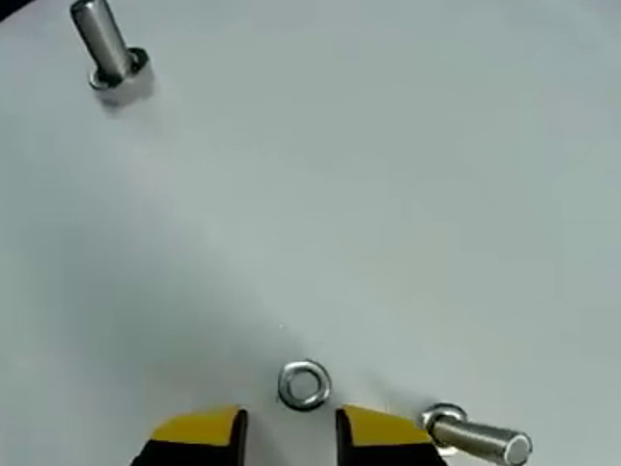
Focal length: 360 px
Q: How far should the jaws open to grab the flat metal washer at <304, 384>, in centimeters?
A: around 2.0cm
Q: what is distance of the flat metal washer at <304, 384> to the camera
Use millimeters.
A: around 127mm
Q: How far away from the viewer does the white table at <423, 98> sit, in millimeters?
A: around 171mm
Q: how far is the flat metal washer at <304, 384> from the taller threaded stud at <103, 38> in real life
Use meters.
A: around 0.186m
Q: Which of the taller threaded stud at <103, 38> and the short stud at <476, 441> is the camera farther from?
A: the taller threaded stud
